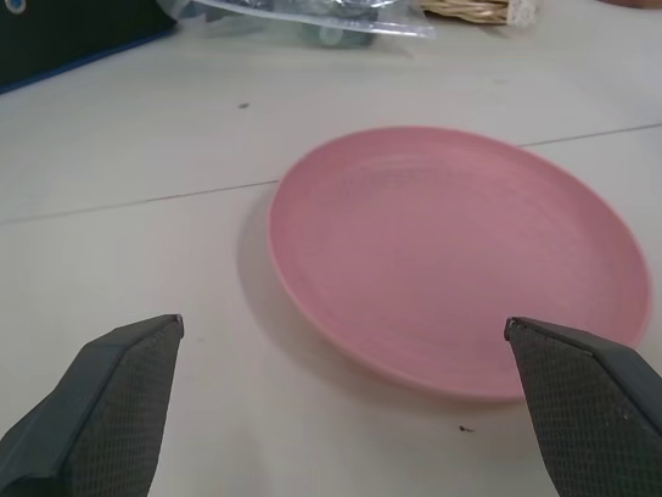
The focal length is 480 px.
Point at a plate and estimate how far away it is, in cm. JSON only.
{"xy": [460, 255], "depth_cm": 27.7}
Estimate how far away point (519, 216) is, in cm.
30.1
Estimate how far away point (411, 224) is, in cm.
29.1
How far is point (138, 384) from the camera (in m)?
0.079
